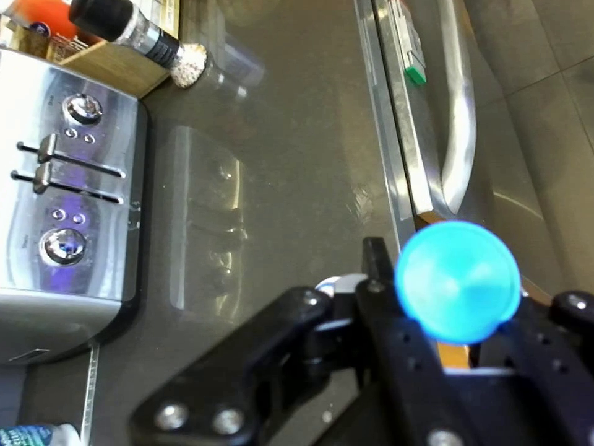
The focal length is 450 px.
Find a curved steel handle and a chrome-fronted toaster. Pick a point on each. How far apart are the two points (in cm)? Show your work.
Curved steel handle: at (460, 155), depth ≈ 42.1 cm
Chrome-fronted toaster: at (42, 131), depth ≈ 47.5 cm
Difference across the image ≈ 42.3 cm
Depth difference = 47.5 − 42.1 = 5.4 cm
Straight-line distance = √(difference across the image² + depth difference²) = √(42.3² + 5.4²) = 42.6 cm
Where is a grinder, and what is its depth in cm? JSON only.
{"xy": [111, 19], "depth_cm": 48.7}
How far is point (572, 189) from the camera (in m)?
1.100
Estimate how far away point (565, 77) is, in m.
1.184
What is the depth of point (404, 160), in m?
0.400
